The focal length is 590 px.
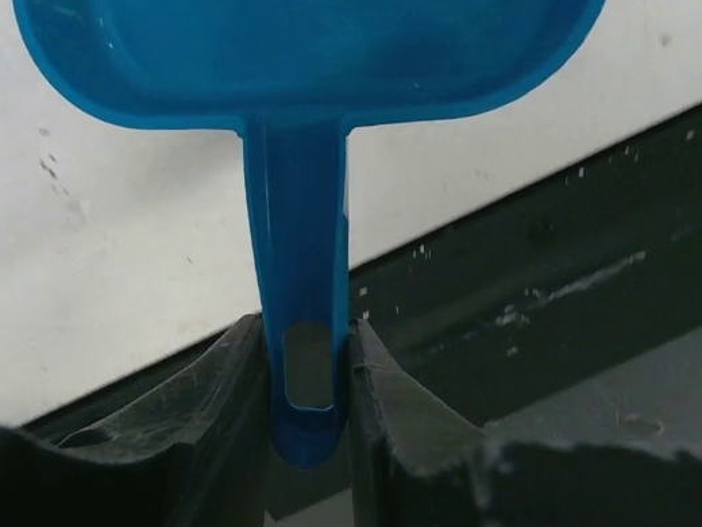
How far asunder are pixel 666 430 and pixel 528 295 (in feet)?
0.532

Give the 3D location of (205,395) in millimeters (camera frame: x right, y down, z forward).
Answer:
(-23, 20, 90)

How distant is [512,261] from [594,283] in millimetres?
53

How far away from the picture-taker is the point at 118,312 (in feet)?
0.926

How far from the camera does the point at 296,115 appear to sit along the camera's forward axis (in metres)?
0.105

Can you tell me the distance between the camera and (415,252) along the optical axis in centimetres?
29.7

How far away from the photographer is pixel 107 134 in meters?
0.243

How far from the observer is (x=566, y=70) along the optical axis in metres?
0.268

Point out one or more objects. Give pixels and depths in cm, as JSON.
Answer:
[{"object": "blue dustpan", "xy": [313, 24], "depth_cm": 11.3}]

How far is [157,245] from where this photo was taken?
0.270 m

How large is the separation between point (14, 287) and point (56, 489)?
0.267m

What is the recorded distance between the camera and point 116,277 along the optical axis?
273 millimetres

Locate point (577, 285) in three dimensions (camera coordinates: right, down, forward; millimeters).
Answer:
(123, 12, 323)

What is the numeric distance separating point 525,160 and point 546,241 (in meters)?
0.047

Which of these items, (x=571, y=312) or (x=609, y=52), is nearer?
(x=609, y=52)

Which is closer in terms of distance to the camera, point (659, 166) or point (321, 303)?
point (321, 303)

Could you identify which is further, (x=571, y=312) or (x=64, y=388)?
(x=571, y=312)

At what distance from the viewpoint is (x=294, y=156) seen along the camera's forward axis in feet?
0.348
